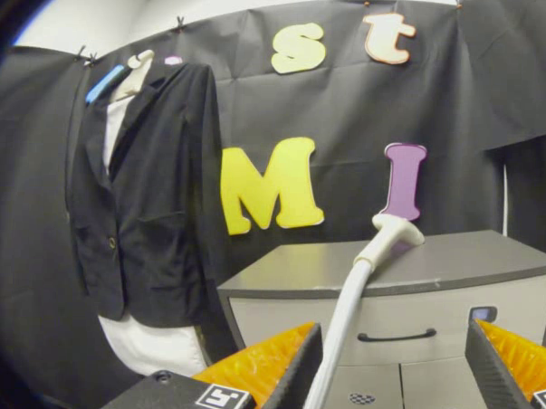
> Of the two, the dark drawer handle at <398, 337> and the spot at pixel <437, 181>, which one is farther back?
The spot at pixel <437, 181>.
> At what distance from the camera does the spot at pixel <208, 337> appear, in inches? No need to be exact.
23in.
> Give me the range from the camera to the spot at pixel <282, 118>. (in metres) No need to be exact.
0.95m.
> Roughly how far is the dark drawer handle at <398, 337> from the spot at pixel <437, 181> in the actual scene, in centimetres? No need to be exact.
69cm.
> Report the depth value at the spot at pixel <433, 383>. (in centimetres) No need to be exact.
34cm.
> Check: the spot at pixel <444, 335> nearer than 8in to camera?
Nope.
